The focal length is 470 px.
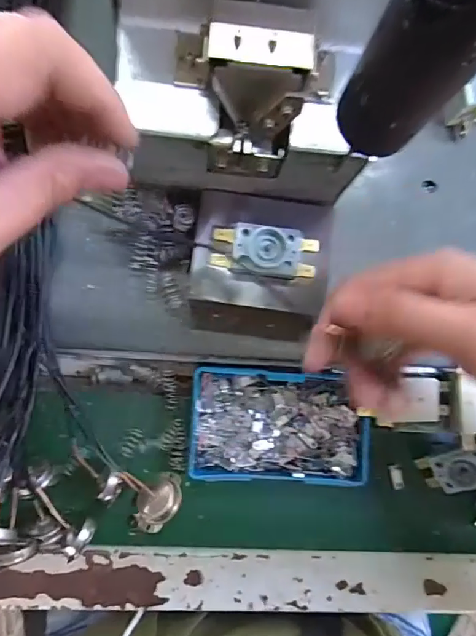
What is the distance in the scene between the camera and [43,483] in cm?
28.8

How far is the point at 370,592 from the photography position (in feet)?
1.033

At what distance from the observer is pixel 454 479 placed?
0.307m

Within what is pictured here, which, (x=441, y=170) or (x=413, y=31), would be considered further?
(x=441, y=170)

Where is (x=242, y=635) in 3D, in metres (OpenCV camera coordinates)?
(0.003, 0.215, 0.309)

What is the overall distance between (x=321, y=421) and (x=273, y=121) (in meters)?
0.189

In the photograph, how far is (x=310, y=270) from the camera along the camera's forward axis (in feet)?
0.907

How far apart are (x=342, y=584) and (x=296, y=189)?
0.262 metres

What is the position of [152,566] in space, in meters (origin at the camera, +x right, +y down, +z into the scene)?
(-0.057, 0.165, 0.303)

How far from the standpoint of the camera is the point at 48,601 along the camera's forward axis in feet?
0.965

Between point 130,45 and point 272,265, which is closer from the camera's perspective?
point 130,45

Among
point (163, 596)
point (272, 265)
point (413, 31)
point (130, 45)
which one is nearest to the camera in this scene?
point (413, 31)

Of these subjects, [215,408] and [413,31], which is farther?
[215,408]

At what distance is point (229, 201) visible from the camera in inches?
10.98

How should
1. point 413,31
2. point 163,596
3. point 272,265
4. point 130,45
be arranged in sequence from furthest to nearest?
point 163,596 > point 272,265 > point 130,45 > point 413,31

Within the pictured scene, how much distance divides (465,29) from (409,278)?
3.73 inches

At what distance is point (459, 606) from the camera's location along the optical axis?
1.045ft

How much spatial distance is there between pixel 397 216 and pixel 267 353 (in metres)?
0.126

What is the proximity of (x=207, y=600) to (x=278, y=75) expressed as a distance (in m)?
0.310

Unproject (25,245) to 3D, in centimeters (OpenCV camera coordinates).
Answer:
(-12.7, -4.3, 27.7)

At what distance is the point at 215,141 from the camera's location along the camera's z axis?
0.225m

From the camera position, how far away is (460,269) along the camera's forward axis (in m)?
0.198

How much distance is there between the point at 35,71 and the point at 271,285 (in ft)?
0.548
